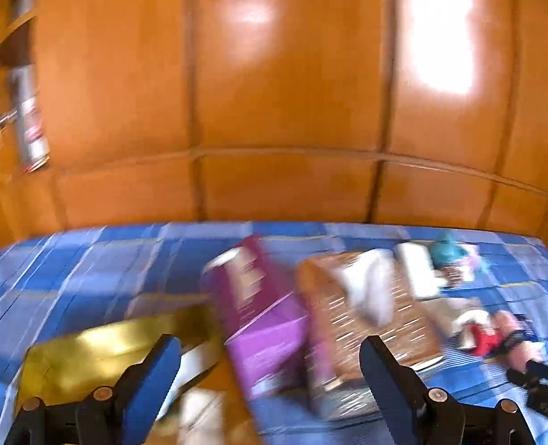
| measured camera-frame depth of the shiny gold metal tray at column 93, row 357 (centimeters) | 28 |
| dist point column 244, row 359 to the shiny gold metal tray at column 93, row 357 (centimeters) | 23 |
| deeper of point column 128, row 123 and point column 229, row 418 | point column 128, row 123 |
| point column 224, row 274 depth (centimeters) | 24 |
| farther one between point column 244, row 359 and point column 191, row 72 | point column 191, row 72 |
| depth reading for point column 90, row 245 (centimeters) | 51 |
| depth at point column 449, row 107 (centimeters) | 49 |
